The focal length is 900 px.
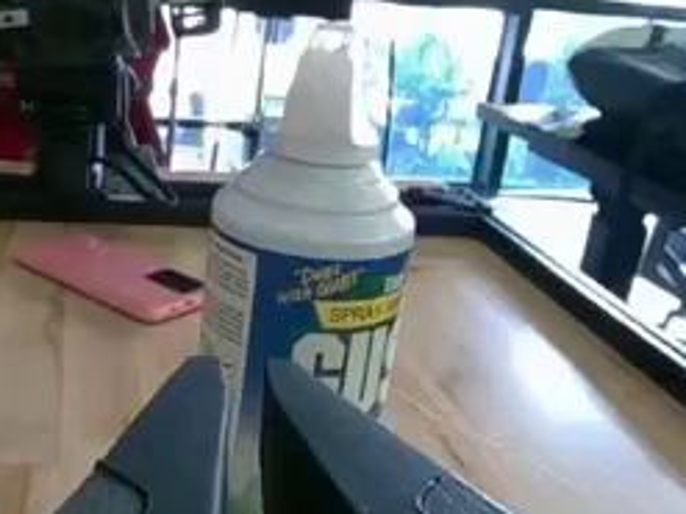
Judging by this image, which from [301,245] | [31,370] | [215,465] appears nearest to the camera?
[215,465]

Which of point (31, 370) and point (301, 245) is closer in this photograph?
point (301, 245)

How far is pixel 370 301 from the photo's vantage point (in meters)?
0.283

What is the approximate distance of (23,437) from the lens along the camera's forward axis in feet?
1.393

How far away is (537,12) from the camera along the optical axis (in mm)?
3796

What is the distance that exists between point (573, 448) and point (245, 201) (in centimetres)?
29.2

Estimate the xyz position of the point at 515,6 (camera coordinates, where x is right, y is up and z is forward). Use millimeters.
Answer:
(658, 989, 3726)

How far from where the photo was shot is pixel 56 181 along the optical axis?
71.8 centimetres

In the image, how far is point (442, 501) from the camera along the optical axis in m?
0.073

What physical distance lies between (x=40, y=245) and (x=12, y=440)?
0.892ft

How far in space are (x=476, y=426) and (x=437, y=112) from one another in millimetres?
3277

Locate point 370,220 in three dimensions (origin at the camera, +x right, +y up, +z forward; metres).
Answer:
(0.007, 0.011, 0.278)

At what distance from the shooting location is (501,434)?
0.507 m

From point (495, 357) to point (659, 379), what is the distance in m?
0.098

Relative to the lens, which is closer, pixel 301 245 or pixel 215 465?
pixel 215 465

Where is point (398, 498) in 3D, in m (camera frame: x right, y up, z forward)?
(0.004, -0.019, 0.072)

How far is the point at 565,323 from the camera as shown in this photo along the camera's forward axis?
2.196 ft

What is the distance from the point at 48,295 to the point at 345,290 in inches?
14.44

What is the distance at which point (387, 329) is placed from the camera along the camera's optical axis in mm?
293

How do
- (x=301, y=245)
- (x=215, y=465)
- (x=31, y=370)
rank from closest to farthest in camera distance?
(x=215, y=465) < (x=301, y=245) < (x=31, y=370)

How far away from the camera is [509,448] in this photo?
1.615 ft

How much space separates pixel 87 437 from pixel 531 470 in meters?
0.223
